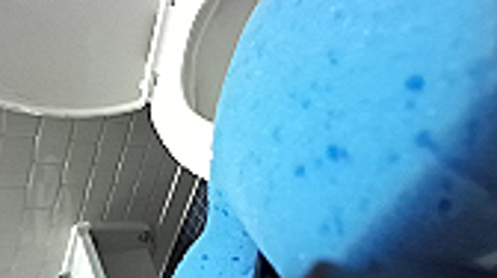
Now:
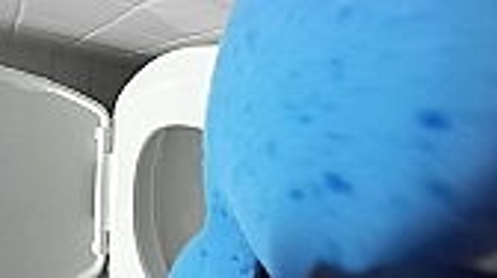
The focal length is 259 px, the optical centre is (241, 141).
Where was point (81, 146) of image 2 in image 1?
[149, 7]
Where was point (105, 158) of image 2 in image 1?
[167, 22]
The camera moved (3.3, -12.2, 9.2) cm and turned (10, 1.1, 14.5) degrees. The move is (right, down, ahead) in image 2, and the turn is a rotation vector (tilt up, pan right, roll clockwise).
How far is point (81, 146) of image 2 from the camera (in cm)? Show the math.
Same point in image 1: (149, 7)
Lens distortion: small
Without the rotation = (149, 7) rotated by (-10, -1.1, -14.5) degrees = (126, 84)
Shift in y = 84 - 146 = -62 px
Pixels from centre = 84 - 141 = -57 px
Depth = (focal length * move down - pixels from centre * move ahead) / shift = (259 * (-12.2) - (-57) * 9.2) / (-62) = (-3159.8 - (-524.4)) / (-62) = -2635.4 / (-62) = 42.5 cm
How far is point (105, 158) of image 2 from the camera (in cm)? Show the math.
Same point in image 1: (167, 22)
Lens distortion: small
Without the rotation = (167, 22) rotated by (-10, -1.1, -14.5) degrees = (145, 93)
Shift in y = 93 - 158 = -65 px
Pixels from centre = 93 - 141 = -48 px
Depth = (focal length * move down - pixels from centre * move ahead) / shift = (259 * (-12.2) - (-48) * 9.2) / (-65) = (-3159.8 - (-441.6)) / (-65) = -2718.2 / (-65) = 41.8 cm
